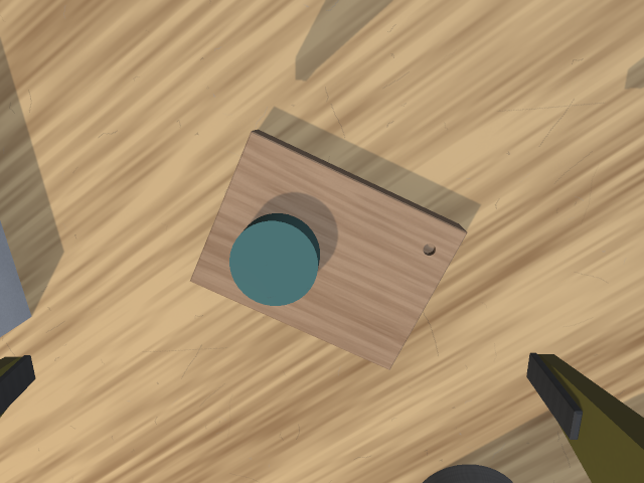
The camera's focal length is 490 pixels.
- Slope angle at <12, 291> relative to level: 90 degrees
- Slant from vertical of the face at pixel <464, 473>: 0 degrees
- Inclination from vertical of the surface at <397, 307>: 90 degrees
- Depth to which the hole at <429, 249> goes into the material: 0.4cm
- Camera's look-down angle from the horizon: 75 degrees
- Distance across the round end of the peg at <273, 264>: 3.4cm
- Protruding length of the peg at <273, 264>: 1.4cm
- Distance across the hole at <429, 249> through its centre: 0.5cm
